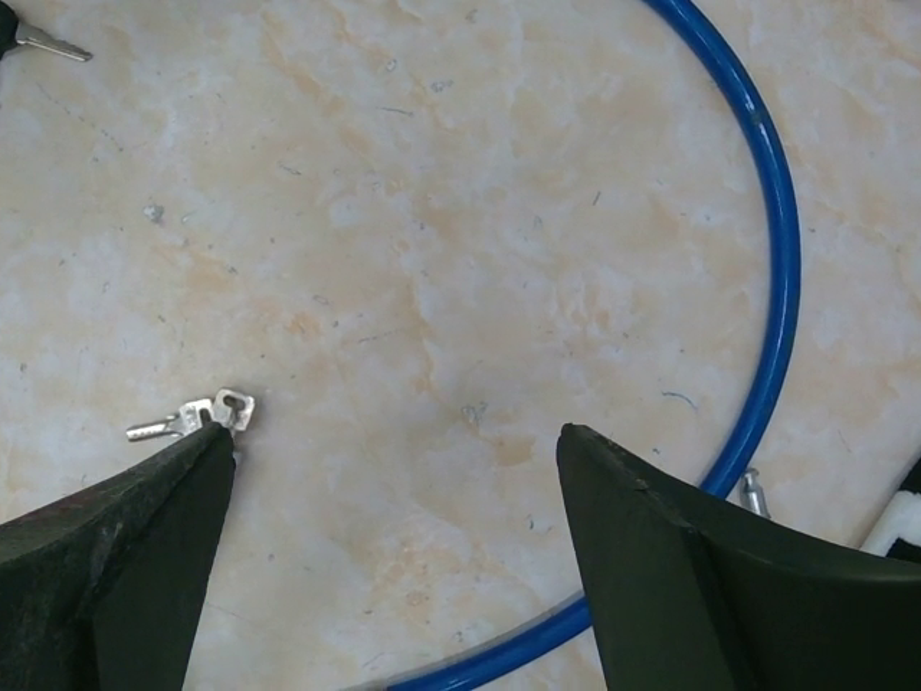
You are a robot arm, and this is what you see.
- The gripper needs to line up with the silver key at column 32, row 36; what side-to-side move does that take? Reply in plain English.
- The lateral shift required before the jaws line up with the silver key at column 32, row 36 is 16.8 centimetres to the left.
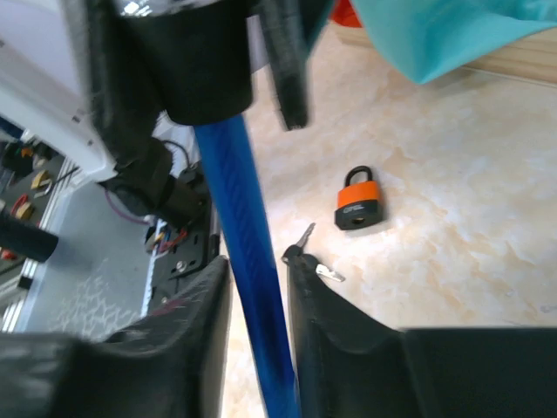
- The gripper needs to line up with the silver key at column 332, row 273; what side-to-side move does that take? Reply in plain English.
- The lateral shift required before the jaws line up with the silver key at column 332, row 273 is 6.4 centimetres to the right.
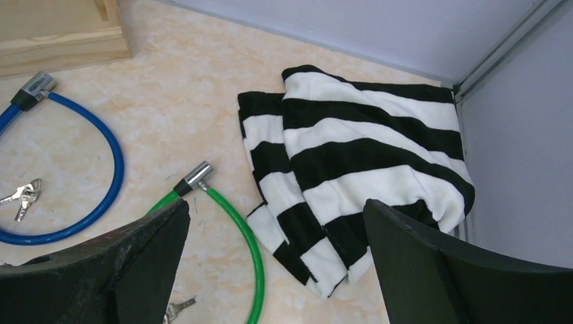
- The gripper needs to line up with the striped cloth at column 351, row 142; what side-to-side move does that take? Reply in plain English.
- The lateral shift required before the jaws line up with the striped cloth at column 351, row 142 is 9.5 centimetres to the right.
